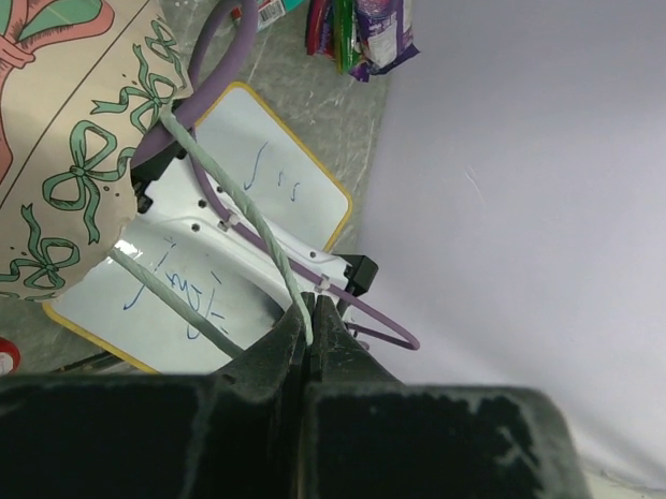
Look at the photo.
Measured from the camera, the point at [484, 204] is 84.1 cm away.
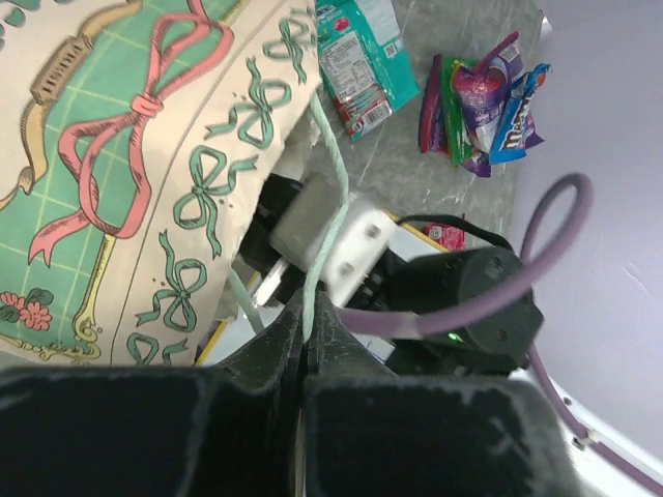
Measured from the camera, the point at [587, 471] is 26.0 cm away.
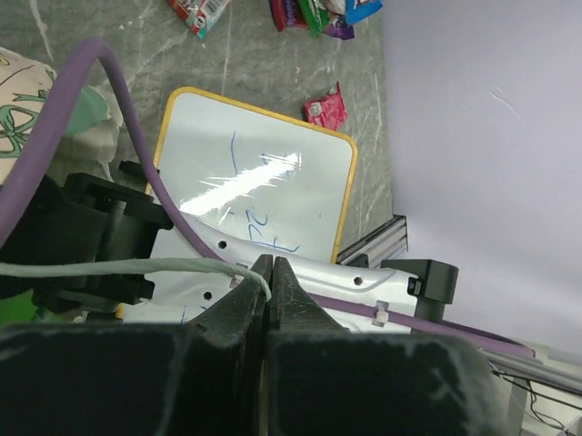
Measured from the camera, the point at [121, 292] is 21.6 cm away.
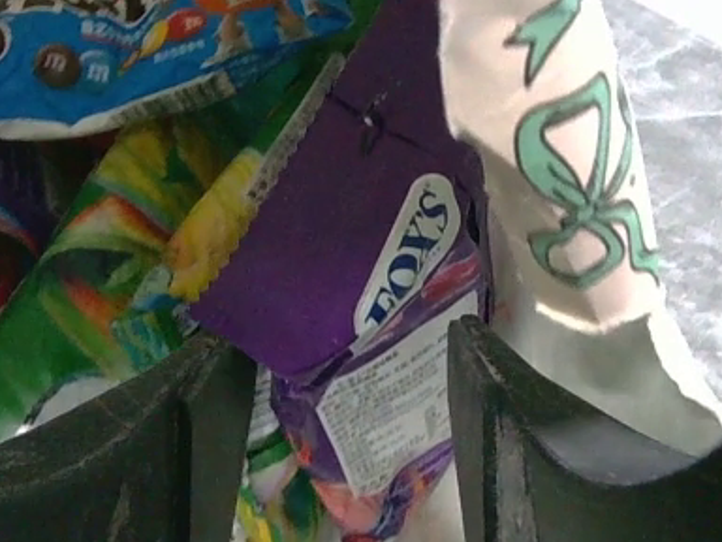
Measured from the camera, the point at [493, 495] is 9.8 cm away.
